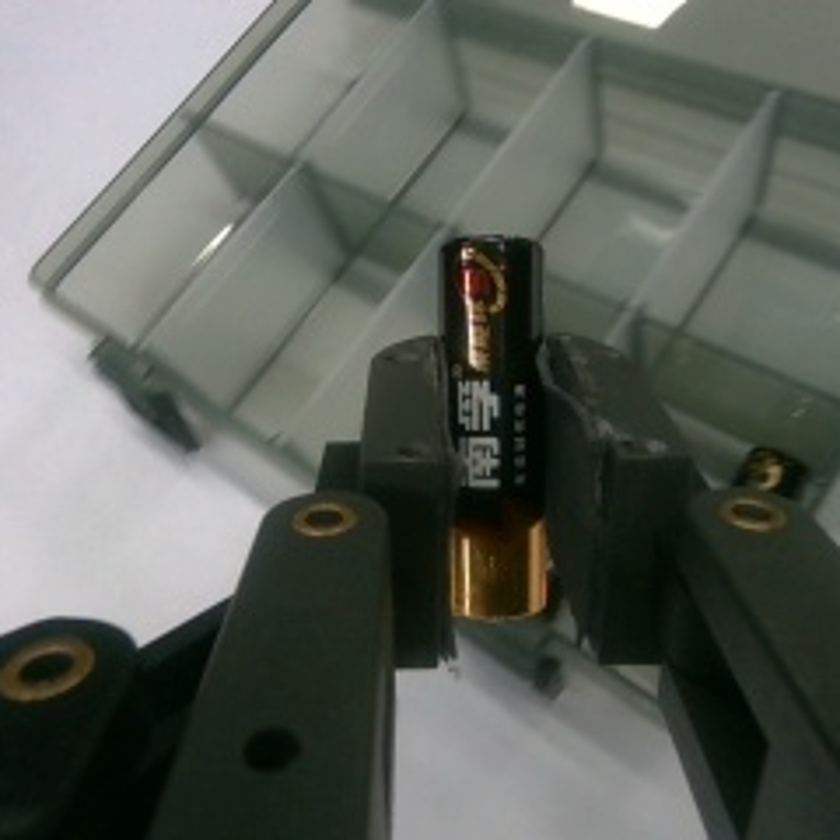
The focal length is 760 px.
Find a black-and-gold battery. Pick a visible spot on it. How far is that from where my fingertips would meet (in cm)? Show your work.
Where the fingertips would meet: pixel (496, 464), depth ≈ 11.2 cm
Black-and-gold battery: pixel (491, 267), depth ≈ 8.7 cm
Forward = object depth − fingertip depth = 8.7 − 11.2 = -2.5 cm
Right of the fingertips ≈ -0.3 cm
Down from the fingertips ≈ -2.4 cm
Total distance = √(forward² + right² + down²) = √((-2.5)² + (-0.3)² + (-2.4)²) = 3.5 cm
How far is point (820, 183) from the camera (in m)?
0.190
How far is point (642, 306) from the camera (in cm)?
15.7
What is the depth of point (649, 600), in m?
0.078
